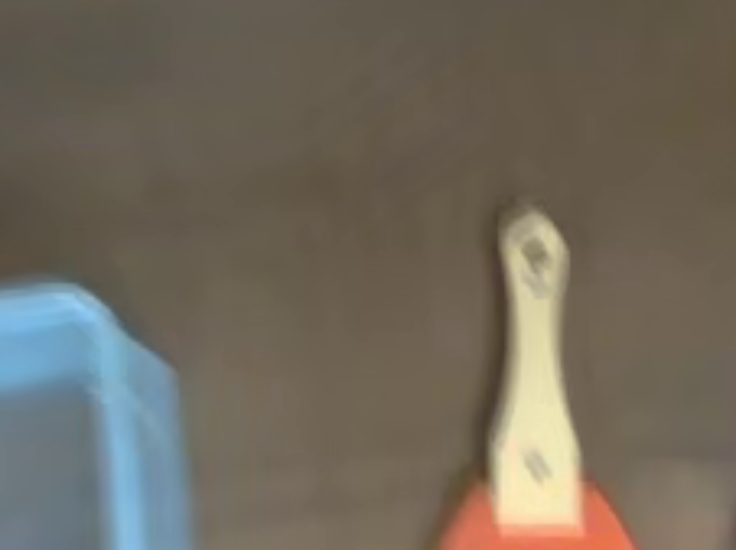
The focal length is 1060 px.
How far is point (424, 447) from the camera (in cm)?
44.6
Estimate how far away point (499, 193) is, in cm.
47.8
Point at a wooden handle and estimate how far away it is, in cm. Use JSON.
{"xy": [538, 486], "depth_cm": 42.2}
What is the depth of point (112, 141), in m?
0.500
